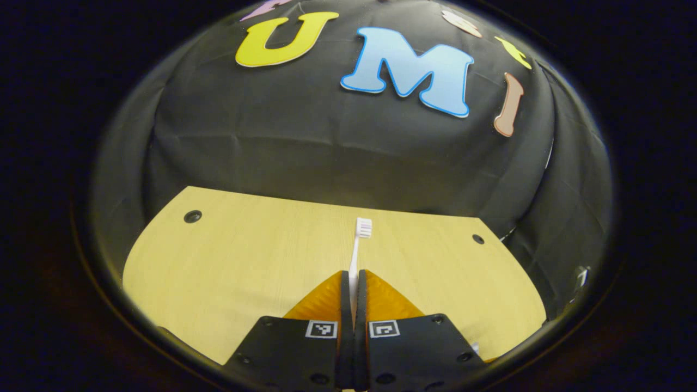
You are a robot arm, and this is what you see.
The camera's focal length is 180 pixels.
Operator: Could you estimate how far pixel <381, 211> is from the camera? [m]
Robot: Somewhere near 0.576 meters.
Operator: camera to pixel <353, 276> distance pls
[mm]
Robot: Looks like 135 millimeters.
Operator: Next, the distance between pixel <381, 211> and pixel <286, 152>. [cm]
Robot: About 37.7 centimeters apart.
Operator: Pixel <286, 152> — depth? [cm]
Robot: I'd estimate 49.0 centimeters.
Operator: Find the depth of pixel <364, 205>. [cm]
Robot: Its depth is about 58.4 centimeters.
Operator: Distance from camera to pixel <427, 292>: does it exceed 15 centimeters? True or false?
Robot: True
